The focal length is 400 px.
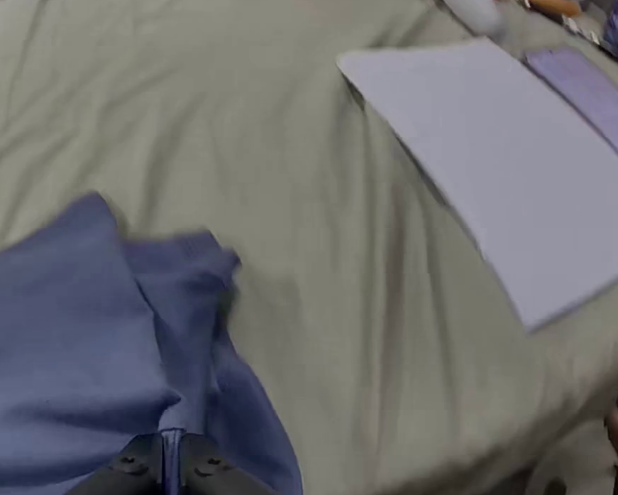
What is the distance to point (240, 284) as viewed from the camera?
19.7 cm

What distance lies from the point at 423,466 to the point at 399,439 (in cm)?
1.6

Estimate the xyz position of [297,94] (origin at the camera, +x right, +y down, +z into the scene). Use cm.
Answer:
(-0.3, -10.8, 28.0)

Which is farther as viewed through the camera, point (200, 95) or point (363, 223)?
point (200, 95)

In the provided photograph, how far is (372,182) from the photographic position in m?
0.23

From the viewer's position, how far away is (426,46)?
1.023ft

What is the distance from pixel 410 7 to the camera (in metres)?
0.35

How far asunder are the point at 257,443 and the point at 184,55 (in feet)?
1.06

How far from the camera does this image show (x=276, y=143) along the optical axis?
25.2 cm

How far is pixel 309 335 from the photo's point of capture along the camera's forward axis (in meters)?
0.18

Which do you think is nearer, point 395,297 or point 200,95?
point 395,297

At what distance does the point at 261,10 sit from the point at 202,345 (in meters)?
0.35

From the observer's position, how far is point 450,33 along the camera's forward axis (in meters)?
0.32

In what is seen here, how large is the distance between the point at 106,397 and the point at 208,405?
43mm

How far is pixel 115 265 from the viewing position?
185 mm

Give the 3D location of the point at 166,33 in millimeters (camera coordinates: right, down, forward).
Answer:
(-130, -223, 361)

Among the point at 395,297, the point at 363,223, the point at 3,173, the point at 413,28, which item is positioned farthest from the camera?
the point at 413,28

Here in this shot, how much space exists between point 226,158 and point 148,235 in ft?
0.23

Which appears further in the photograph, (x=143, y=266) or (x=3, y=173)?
(x=3, y=173)

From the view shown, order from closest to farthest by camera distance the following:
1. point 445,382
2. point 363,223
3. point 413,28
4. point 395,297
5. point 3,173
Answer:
point 445,382, point 395,297, point 363,223, point 3,173, point 413,28

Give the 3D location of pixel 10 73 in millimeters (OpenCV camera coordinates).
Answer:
(-348, -230, 373)

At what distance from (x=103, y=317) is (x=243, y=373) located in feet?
0.24

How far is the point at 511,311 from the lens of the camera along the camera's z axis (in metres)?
0.18
